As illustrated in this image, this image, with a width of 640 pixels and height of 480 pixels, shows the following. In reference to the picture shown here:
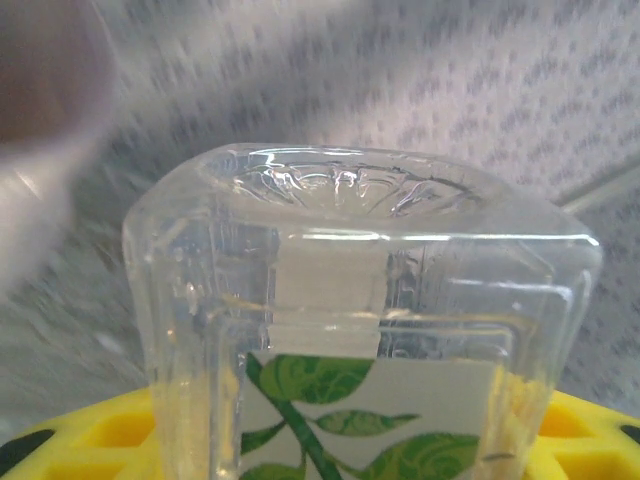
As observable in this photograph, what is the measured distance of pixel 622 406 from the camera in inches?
27.17

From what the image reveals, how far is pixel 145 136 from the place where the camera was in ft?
1.82

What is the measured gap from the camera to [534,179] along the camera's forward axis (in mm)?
780

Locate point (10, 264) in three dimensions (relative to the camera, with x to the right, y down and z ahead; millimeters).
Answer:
(-331, 25, 408)

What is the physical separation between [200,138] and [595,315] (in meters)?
0.79

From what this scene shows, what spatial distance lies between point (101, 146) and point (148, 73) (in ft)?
0.47

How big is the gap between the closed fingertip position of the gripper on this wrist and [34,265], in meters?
0.46

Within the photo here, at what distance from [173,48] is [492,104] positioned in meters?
0.46

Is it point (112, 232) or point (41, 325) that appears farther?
point (112, 232)

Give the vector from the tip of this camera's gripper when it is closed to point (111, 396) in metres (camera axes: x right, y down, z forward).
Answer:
(-0.228, 0.130, 0.319)

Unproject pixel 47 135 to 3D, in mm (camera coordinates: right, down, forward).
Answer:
(-367, -139, 514)

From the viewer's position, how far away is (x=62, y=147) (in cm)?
52.0

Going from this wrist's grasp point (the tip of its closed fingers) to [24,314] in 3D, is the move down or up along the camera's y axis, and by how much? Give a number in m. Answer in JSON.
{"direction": "down", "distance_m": 0.040}

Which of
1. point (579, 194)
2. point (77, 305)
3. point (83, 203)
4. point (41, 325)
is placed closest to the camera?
point (41, 325)

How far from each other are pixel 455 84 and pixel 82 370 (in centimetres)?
59.4

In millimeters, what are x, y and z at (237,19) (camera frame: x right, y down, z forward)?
(-100, -252, 444)

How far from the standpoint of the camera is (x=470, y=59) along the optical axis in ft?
1.76

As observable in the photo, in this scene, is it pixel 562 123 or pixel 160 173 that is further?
pixel 562 123

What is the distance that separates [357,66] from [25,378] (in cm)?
51.0

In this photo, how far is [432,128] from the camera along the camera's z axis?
62.8 centimetres

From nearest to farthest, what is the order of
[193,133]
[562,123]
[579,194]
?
[193,133], [562,123], [579,194]

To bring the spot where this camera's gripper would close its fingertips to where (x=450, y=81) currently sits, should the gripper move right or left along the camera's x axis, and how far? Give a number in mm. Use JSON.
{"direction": "right", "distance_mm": 179}

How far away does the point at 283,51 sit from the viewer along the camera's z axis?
0.48 meters

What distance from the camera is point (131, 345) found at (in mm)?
452

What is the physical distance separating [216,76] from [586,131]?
631 mm

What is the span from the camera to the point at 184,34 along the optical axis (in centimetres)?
44.9
